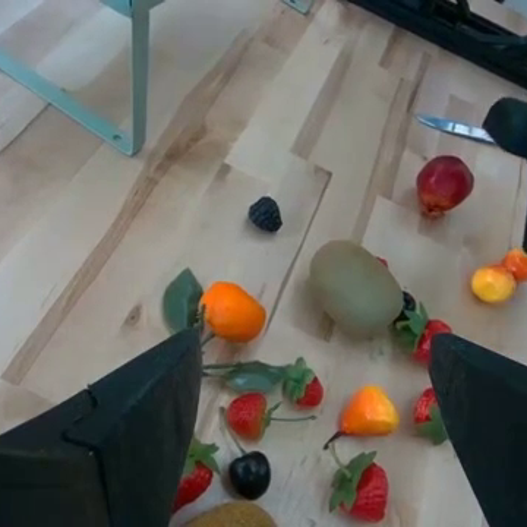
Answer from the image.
Q1. For an arm entering from the left edge of the camera's view, which of the kiwi or the leaf is first in line?
A1. the leaf

Q2. When listing objects in order starting from the image's right edge, does the leaf come before or after the gripper?
A2. after

Q3. If the gripper must move toward the kiwi, should it shift left or right in this view?
A3. right

